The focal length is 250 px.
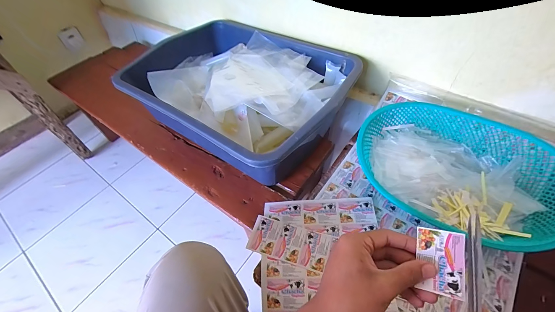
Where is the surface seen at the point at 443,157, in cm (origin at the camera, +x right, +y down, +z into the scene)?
(30.3, 0.2, 45.5)

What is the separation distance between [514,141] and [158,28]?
1.126 metres

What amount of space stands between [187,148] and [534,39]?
0.687m

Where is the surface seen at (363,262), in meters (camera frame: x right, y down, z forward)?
(0.089, 0.110, 0.257)

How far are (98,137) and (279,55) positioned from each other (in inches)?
38.31

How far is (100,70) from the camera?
88.7 centimetres

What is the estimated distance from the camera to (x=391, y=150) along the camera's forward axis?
459 mm

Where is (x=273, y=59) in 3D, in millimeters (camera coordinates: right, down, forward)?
(-11, -242, 625)

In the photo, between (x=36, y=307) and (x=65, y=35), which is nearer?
(x=36, y=307)

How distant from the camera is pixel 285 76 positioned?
0.581m

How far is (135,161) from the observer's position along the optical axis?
3.311 feet

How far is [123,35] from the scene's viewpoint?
3.598 ft

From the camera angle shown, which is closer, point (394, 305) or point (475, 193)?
point (394, 305)

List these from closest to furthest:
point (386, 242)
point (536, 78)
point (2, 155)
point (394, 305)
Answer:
point (386, 242), point (394, 305), point (536, 78), point (2, 155)

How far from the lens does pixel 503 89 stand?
0.453 m

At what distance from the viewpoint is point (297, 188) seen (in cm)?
52.5

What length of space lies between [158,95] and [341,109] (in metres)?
0.426

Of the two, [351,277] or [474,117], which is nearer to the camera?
[351,277]

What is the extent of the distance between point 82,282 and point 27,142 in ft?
2.683

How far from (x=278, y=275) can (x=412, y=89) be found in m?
0.475

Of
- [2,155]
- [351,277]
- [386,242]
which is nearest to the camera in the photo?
[351,277]

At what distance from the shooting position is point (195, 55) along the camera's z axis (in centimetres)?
73.8

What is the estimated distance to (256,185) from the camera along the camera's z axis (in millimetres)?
533
